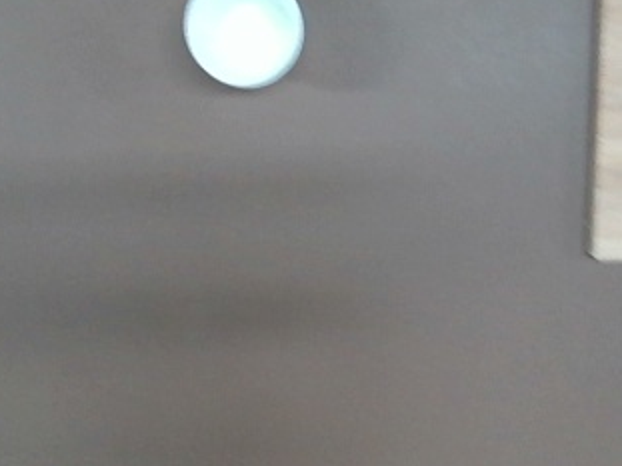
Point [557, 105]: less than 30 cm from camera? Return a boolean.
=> false
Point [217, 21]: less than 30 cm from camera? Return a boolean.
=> false
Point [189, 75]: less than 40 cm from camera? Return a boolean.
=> false
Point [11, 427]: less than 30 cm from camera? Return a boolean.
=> false
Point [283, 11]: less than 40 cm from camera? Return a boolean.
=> false
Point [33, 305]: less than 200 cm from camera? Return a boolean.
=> true
